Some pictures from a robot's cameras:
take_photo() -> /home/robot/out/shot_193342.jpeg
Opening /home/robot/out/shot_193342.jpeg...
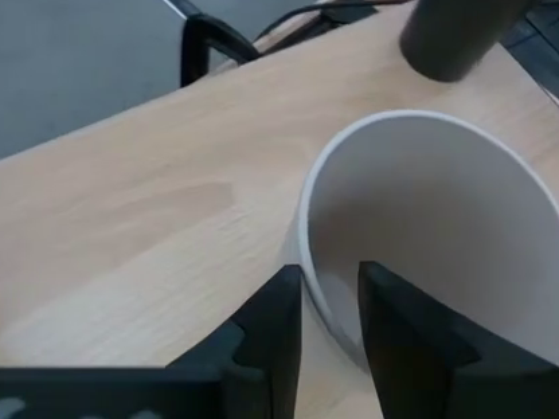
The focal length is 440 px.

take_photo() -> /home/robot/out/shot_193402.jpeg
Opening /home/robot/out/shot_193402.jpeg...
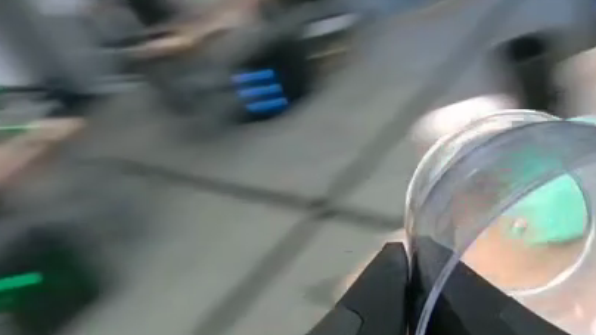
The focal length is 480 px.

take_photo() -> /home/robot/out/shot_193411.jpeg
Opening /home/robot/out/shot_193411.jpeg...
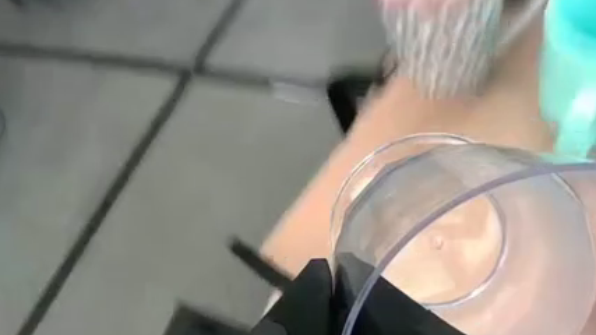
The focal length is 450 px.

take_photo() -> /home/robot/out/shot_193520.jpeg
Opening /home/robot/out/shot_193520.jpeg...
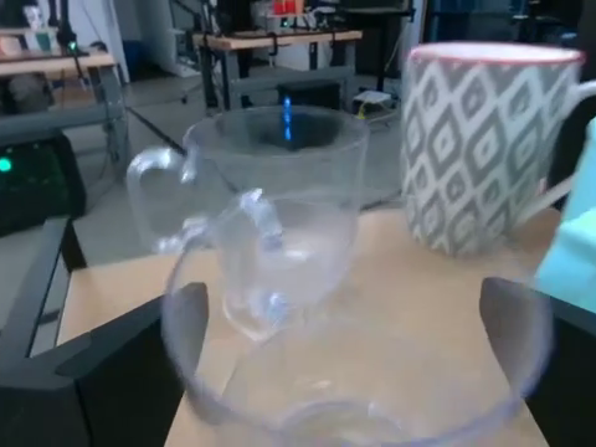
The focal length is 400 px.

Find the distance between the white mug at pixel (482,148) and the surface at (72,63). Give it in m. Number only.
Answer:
2.678
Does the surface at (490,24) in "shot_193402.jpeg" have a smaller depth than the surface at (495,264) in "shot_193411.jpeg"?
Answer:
No
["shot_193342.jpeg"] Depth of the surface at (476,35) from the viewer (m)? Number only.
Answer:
0.274
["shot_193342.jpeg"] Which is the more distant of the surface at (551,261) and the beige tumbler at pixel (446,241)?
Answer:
beige tumbler at pixel (446,241)
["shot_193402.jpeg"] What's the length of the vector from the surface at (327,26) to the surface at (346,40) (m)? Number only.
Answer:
0.214
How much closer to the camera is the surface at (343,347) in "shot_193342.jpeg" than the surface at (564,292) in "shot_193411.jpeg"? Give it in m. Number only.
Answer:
0.038
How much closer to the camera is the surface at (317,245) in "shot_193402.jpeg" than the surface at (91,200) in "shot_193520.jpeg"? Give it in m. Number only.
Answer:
0.412
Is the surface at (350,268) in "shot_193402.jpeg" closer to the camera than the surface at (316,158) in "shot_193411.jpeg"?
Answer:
No
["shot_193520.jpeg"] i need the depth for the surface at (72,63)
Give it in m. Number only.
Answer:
2.311
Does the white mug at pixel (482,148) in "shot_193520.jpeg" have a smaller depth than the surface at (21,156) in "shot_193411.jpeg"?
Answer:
Yes
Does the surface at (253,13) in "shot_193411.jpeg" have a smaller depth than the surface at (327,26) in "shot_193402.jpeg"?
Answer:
Yes
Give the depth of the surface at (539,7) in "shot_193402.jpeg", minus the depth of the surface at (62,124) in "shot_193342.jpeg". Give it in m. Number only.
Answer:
2.018
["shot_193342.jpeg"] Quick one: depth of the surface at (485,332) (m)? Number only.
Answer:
0.067
